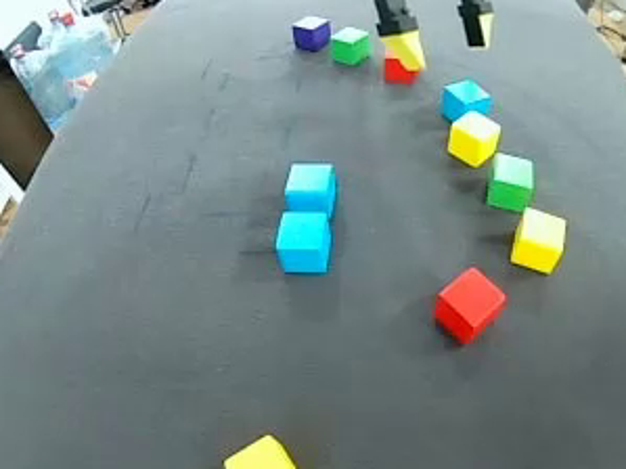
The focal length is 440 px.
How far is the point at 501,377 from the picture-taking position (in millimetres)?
243

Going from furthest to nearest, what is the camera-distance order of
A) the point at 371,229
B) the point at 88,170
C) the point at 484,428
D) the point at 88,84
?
1. the point at 88,84
2. the point at 88,170
3. the point at 371,229
4. the point at 484,428

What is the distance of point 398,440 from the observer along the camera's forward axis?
0.230 m

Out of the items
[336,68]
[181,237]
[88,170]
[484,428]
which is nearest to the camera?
[484,428]

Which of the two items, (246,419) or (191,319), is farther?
(191,319)

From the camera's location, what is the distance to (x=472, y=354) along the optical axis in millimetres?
255

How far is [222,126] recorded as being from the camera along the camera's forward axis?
0.417 meters

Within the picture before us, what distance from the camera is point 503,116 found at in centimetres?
38.6

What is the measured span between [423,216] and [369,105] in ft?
0.468

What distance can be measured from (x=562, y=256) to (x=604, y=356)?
8.2 centimetres

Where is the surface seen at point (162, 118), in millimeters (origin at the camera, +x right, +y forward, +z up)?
(-161, 444, 129)

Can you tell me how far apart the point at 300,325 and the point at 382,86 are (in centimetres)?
26.4

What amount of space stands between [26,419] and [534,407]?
368mm

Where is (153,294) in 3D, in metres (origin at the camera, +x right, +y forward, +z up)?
(-0.120, 0.314, -0.040)

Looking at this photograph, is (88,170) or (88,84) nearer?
(88,170)

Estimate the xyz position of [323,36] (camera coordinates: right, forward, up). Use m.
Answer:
(0.005, 0.475, 0.231)

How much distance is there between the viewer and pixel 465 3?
1.128 ft

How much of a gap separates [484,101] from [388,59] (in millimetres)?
106

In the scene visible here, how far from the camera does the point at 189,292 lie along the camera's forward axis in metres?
0.311

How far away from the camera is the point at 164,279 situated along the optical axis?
0.321 metres

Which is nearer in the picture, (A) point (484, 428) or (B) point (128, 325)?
(A) point (484, 428)

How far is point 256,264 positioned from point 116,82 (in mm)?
377

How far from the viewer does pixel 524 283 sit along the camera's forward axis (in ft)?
0.916
